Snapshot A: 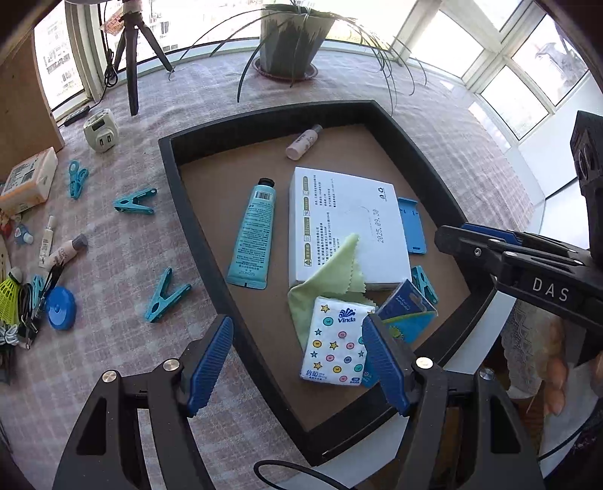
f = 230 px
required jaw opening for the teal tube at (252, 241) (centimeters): 3.1
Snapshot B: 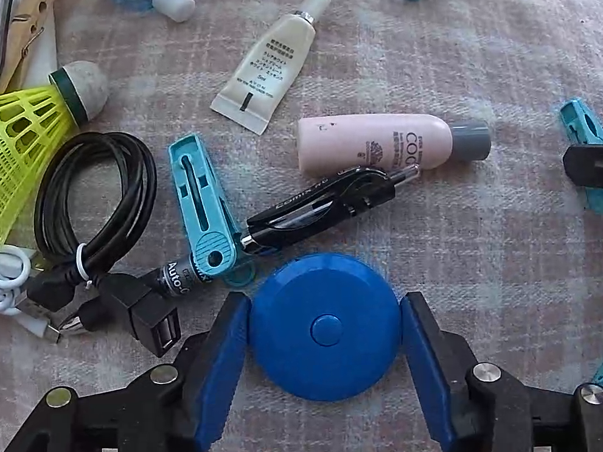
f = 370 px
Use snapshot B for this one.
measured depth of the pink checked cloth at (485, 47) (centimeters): 15.1
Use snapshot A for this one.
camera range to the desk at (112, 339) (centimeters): 16.0
